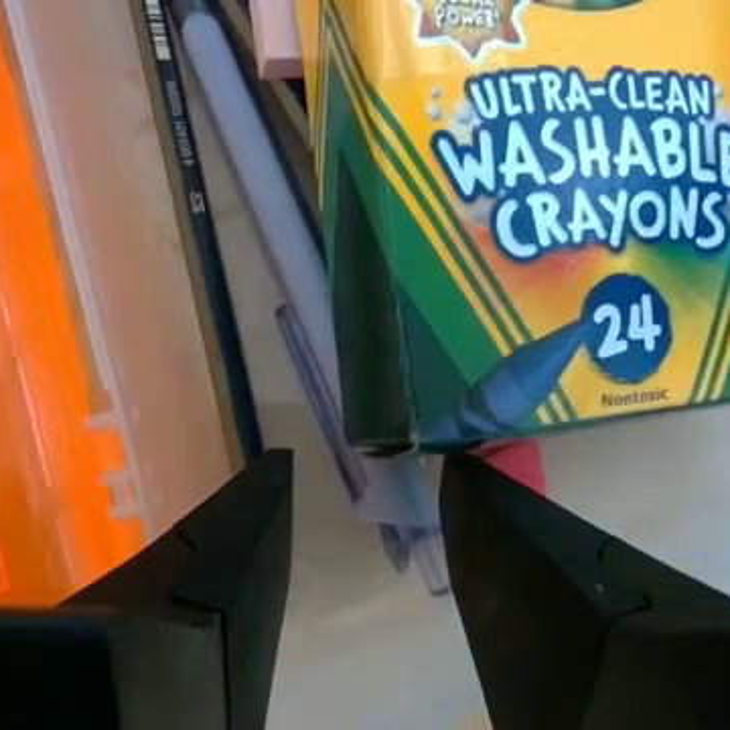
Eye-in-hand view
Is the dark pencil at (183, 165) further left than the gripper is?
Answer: Yes.
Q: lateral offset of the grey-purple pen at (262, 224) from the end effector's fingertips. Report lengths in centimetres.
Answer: left: 2
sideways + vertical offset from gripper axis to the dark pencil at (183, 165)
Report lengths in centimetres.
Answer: left: 3, up: 5
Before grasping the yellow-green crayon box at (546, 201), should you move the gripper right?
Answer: Yes.
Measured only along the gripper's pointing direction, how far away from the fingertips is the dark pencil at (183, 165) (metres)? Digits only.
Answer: 0.04
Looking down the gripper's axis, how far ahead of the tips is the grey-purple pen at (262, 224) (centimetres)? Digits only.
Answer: 3
